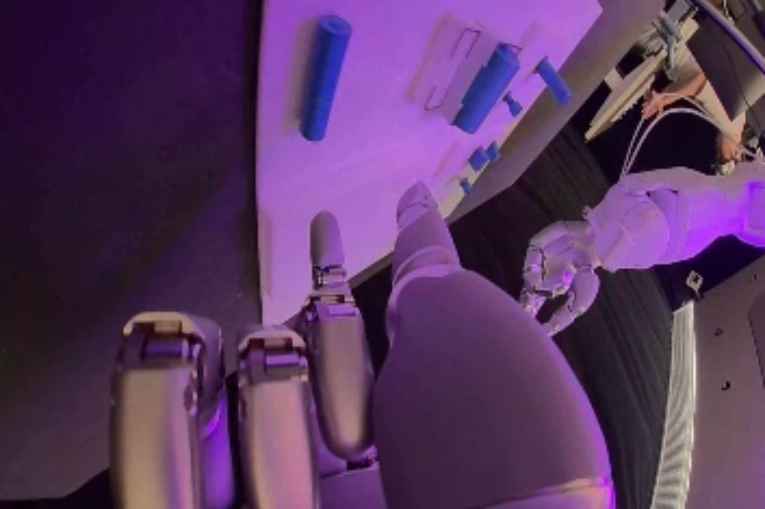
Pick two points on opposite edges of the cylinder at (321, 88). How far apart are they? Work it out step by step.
Actual span ≈ 4.8 cm
Edge pixels: (311, 139), (336, 16)
Apparent span = √((336 − 311)² + (139 − 16)²) = 126 px
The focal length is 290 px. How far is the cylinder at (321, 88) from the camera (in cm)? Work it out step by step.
Depth = focal length × actual span ÷ apparent span = 290 × 4.8 ÷ 126 = 11.0 cm
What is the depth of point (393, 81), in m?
0.161
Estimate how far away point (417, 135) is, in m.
0.233
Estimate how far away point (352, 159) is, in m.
0.200
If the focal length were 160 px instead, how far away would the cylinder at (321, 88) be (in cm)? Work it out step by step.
Depth = focal length × actual span ÷ apparent span = 160 × 4.8 ÷ 126 = 6.1 cm
